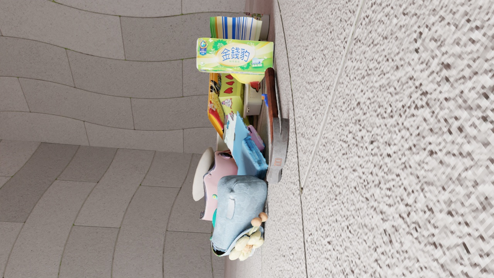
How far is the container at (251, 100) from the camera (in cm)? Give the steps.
Edge pixels: (247, 83), (246, 117)
Actual size ≈ 10.6 cm
Size in the image = √((247 − 246)² + (117 − 83)²) = 34 px
Focal length ≈ 350 px
Depth = focal length × actual size ÷ size in the image = 350 × 10.6 ÷ 34 = 109.1 cm
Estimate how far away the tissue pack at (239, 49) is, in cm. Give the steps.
Edge pixels: (195, 46), (273, 46)
Actual size ≈ 20.0 cm
Size in the image = 273 − 195 = 78 px
Depth = focal length × actual size ÷ size in the image = 350 × 20.0 ÷ 78 = 89.7 cm
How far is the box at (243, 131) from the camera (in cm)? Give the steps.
Edge pixels: (237, 112), (259, 151)
Actual size ≈ 13.0 cm
Size in the image = √((259 − 237)² + (151 − 112)²) = 45 px
Depth = focal length × actual size ÷ size in the image = 350 × 13.0 ÷ 45 = 101.1 cm
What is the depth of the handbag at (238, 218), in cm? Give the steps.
Edge pixels: (238, 174), (228, 255)
Actual size ≈ 18.4 cm
Size in the image = √((238 − 228)² + (255 − 174)²) = 82 px
Depth = focal length × actual size ÷ size in the image = 350 × 18.4 ÷ 82 = 78.5 cm
